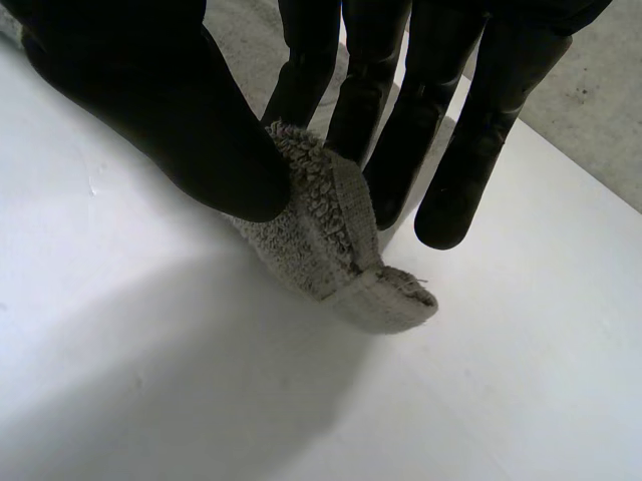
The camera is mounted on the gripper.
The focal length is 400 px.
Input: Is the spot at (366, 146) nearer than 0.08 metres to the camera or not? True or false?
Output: false
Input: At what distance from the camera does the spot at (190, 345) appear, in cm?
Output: Depth: 14.5 centimetres.
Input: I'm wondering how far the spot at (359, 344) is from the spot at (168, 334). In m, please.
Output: Estimated: 0.081 metres.
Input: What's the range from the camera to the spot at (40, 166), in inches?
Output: Close to 6.5 inches.
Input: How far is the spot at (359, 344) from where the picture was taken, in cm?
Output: Around 17.6 centimetres.
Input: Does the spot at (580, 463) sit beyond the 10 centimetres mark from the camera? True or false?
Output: true
